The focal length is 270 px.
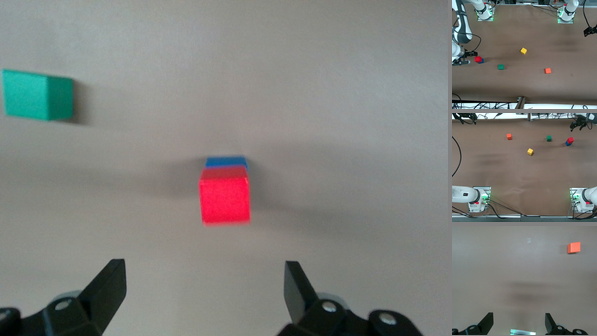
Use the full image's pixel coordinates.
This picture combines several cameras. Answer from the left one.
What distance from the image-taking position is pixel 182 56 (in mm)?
329

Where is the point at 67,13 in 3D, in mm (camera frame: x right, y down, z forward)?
(-187, -184, 318)

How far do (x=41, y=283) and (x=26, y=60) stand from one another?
32.4cm

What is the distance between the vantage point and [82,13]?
0.32 m

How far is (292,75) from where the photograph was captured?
333 millimetres

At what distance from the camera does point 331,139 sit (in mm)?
354

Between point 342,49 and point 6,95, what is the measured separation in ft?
1.27

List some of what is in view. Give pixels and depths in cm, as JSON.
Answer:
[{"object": "blue cube", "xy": [226, 162], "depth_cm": 33.5}, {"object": "red block", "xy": [226, 199], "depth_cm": 28.1}]

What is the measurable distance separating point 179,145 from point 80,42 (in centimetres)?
17.2

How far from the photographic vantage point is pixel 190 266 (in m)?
0.41

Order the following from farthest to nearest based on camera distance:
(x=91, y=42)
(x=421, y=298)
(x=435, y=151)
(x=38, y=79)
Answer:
(x=421, y=298) > (x=435, y=151) > (x=91, y=42) > (x=38, y=79)

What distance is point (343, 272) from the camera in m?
0.41

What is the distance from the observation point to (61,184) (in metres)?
0.37

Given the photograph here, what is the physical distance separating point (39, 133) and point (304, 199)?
0.37m

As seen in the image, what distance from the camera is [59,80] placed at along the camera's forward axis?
31.1 cm

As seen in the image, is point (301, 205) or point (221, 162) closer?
point (221, 162)

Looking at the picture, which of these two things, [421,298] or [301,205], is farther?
[421,298]

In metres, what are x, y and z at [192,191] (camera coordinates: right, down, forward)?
(-0.045, 0.031, 0.374)
